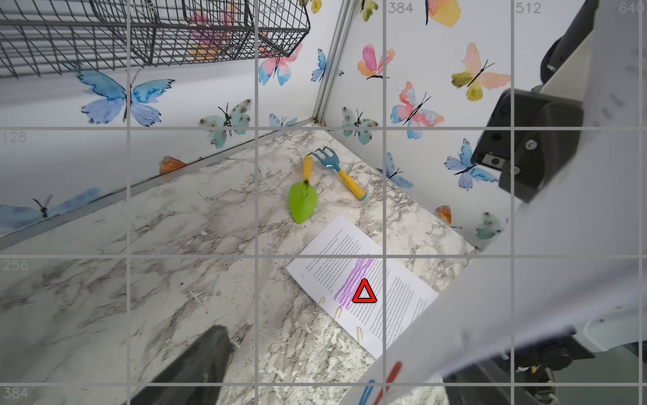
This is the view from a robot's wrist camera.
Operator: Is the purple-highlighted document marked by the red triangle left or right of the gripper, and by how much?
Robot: 77 mm right, roughly.
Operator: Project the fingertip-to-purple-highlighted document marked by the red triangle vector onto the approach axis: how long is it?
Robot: Looks like 282 mm.
